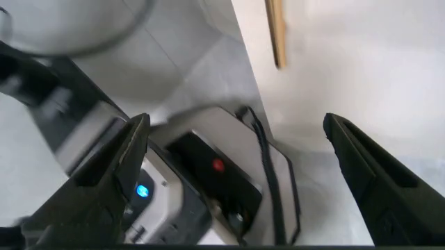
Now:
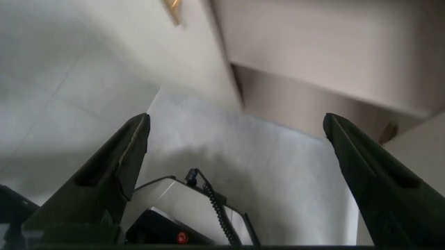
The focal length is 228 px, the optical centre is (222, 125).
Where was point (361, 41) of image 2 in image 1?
out of view
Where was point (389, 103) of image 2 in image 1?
out of view
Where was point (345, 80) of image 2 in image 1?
out of view
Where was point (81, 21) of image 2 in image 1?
out of view
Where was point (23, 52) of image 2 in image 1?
out of view
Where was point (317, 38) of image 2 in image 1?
out of view
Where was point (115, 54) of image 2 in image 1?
out of view
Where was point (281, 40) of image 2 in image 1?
out of view
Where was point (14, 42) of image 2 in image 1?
out of view
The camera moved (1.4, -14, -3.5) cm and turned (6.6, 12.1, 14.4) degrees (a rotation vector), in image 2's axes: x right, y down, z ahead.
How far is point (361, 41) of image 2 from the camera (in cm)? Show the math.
Match in image 1: out of view, so can't triangulate
Estimated depth ≈ 45.9 cm
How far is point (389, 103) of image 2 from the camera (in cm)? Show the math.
Match in image 1: out of view, so can't triangulate
Estimated depth ≈ 40.9 cm
